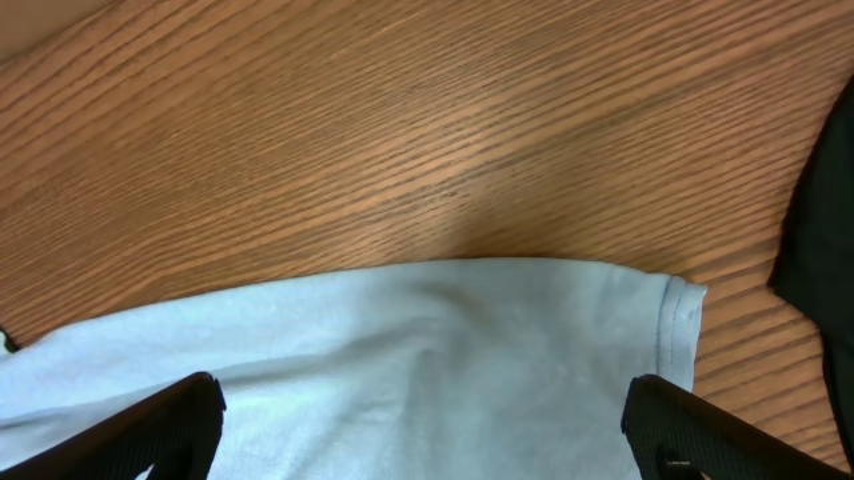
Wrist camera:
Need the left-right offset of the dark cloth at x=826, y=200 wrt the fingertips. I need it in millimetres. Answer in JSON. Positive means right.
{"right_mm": 181}
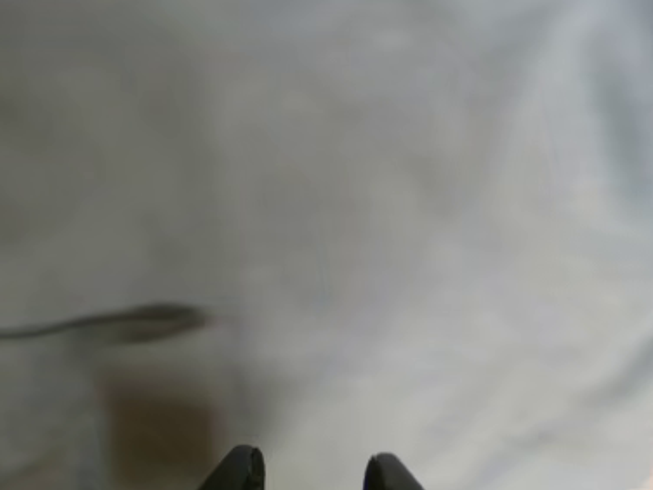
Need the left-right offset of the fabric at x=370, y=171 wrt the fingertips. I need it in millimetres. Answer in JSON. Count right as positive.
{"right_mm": 13}
